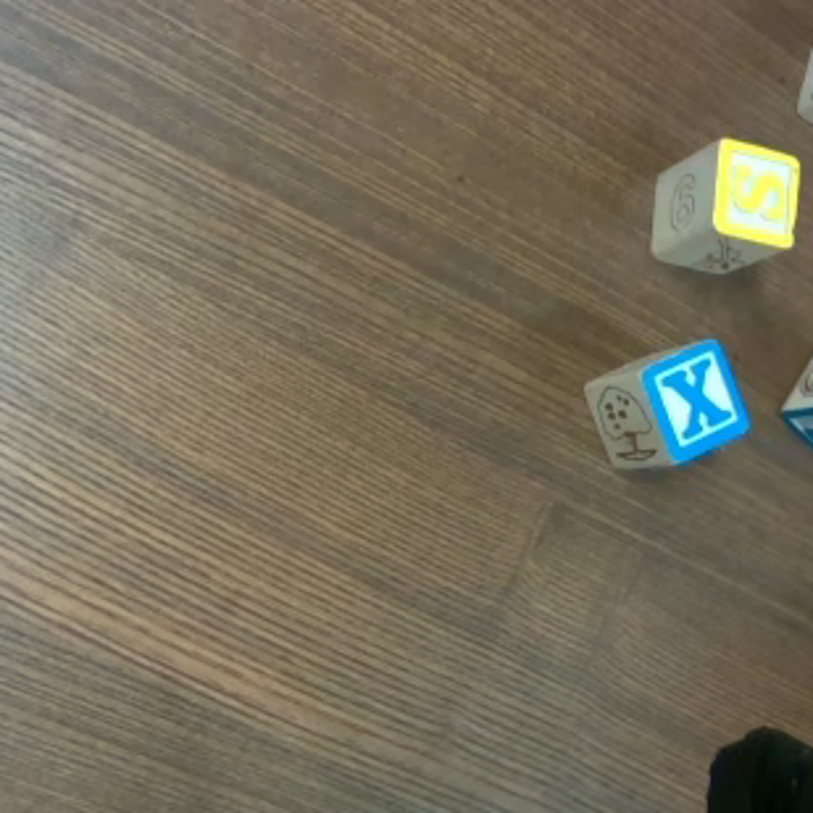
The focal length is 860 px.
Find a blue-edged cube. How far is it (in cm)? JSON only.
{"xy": [669, 409], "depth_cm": 24.7}
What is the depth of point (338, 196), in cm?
25.8
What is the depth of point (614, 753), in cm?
27.1
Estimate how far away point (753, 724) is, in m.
0.285
